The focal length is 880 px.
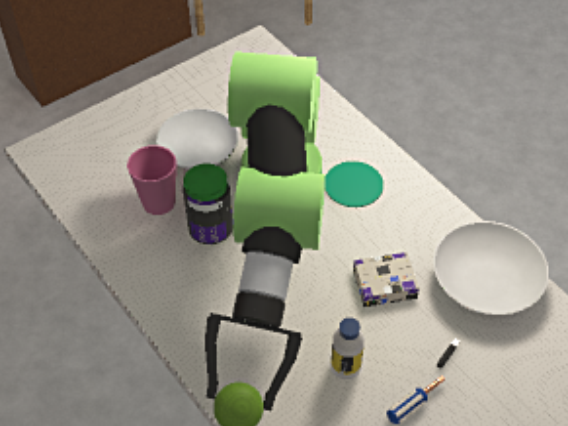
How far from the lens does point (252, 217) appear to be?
120.5 centimetres

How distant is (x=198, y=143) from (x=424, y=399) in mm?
635

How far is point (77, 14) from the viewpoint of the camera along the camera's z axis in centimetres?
273.9

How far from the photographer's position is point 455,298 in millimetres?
1377

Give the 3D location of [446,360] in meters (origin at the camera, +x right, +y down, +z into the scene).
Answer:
(0.244, 0.222, 1.320)

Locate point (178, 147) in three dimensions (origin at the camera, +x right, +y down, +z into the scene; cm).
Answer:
(-19.1, -11.8, 160.7)

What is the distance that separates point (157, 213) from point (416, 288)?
0.459 metres

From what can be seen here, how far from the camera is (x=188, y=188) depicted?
1383 millimetres

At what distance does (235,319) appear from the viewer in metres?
1.209

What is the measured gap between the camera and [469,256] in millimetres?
1448

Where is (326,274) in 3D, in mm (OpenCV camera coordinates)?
(70, 100, 1434)

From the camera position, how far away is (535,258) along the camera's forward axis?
4.637ft

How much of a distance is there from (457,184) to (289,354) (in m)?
1.581

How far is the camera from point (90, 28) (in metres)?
2.806

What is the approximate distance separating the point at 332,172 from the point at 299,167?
33.4 centimetres

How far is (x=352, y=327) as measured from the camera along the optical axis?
123.9cm
